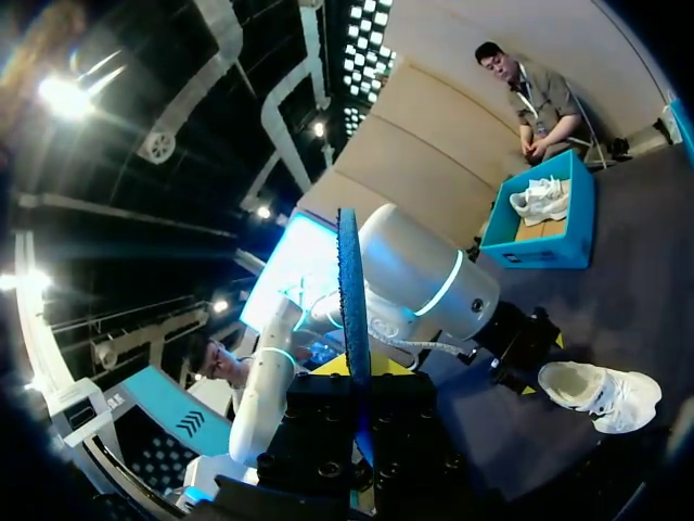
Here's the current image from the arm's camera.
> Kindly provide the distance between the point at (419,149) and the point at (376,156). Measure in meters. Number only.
0.48
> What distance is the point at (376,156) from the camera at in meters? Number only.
2.24
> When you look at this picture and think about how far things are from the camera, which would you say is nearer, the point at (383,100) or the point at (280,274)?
point at (280,274)
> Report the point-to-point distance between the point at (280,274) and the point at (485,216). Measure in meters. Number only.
2.26
